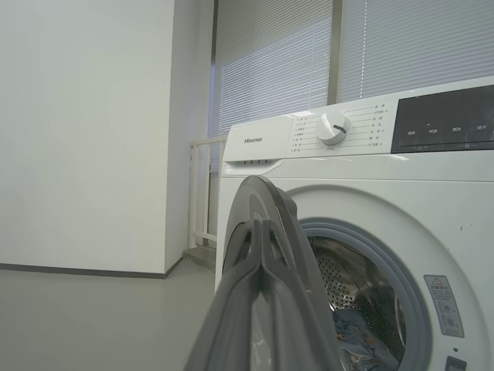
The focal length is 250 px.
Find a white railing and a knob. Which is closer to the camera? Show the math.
White railing: pixel (194, 233), depth ≈ 201.9 cm
Knob: pixel (332, 127), depth ≈ 41.2 cm
Compare the depths: 41.2 < 201.9
Closer: knob
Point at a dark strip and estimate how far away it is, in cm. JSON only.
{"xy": [71, 272], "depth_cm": 167.8}
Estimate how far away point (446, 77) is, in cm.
96.1
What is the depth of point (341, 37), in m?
1.264
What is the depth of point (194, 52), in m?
1.965
